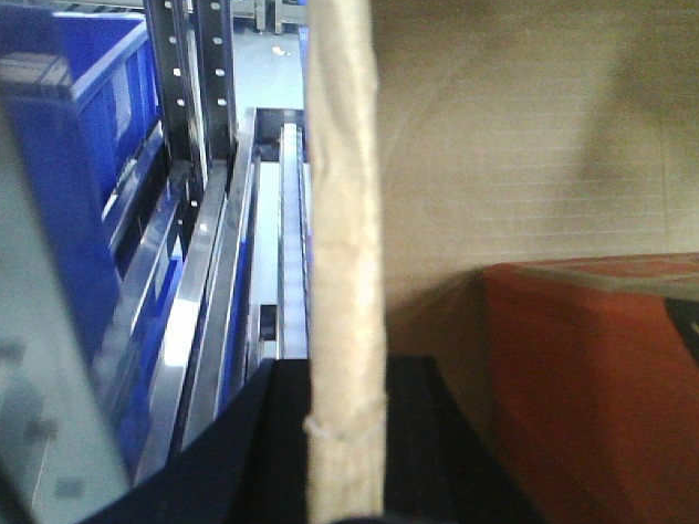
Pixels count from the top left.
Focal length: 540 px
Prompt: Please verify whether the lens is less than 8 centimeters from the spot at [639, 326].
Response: nope

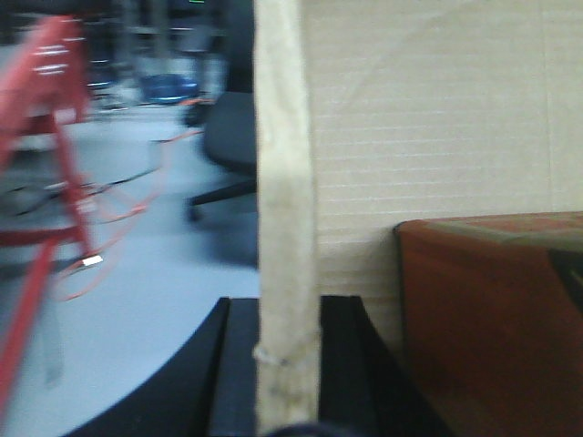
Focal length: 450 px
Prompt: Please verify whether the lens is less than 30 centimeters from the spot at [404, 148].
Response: yep

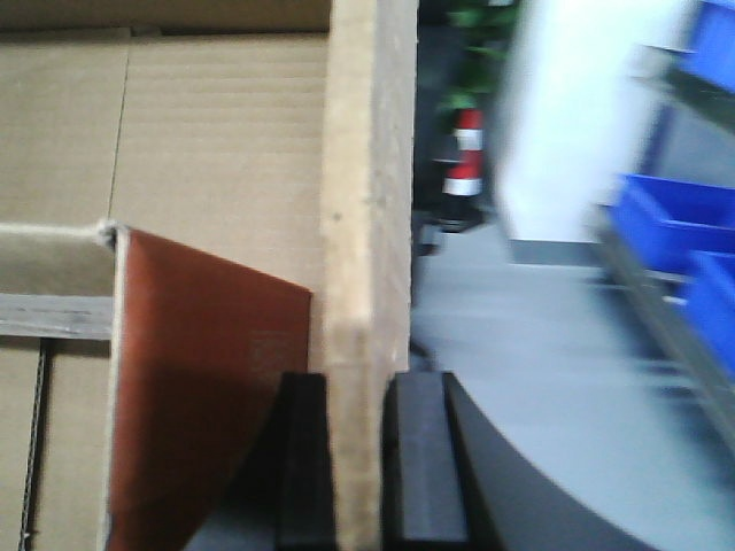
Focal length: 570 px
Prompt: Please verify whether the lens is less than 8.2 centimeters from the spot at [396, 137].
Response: nope

